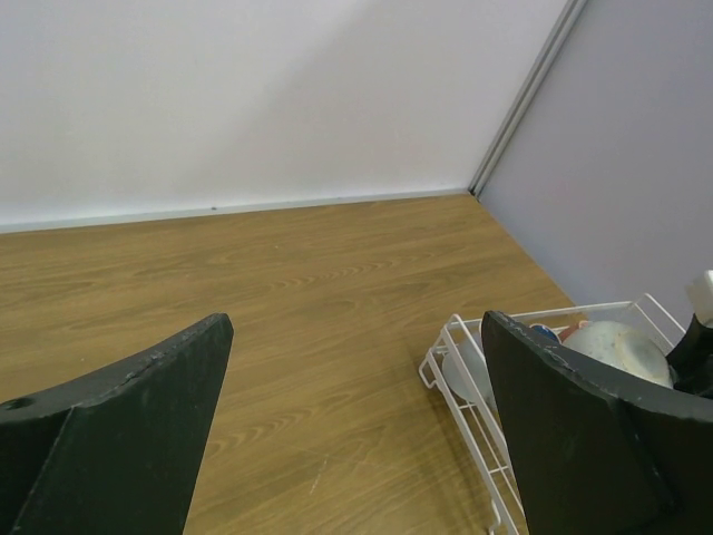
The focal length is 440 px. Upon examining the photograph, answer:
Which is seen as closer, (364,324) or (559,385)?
(559,385)

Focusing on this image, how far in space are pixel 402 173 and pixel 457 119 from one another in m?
0.16

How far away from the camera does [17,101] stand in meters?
0.54

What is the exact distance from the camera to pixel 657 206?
0.77m

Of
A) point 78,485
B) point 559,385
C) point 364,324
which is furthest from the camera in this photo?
point 364,324

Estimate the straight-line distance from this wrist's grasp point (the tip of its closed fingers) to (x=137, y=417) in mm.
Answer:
77

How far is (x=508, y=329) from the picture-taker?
0.403 feet

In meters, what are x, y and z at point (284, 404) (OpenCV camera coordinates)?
(-0.096, 0.176, 0.549)

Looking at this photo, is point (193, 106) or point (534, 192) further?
point (534, 192)

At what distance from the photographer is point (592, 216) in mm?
880

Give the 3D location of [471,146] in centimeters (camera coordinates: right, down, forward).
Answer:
(26.4, -28.1, 101.4)

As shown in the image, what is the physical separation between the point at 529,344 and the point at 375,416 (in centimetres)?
49.8

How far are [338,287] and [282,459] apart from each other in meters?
0.30

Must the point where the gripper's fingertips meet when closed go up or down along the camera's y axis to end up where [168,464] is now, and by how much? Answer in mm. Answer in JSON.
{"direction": "down", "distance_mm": 29}

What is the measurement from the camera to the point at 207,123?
674mm

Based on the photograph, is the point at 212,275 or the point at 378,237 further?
the point at 378,237

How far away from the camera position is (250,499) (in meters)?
0.46

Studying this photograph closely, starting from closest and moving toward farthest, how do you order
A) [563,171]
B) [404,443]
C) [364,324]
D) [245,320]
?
1. [404,443]
2. [245,320]
3. [364,324]
4. [563,171]

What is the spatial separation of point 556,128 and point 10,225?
3.320 feet

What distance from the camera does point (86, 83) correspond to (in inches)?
22.02

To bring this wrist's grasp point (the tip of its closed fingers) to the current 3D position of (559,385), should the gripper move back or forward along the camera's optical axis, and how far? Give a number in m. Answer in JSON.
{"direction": "back", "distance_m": 0.059}

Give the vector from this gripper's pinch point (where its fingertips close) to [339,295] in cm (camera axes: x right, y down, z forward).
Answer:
(-3.2, 3.1, 56.0)

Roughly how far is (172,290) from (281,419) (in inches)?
9.92

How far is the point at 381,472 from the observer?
522 mm

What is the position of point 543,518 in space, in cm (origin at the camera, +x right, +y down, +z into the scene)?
(4.3, 6.0, 10.0)

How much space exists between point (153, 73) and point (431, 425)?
0.61 metres

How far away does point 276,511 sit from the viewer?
1.507 ft
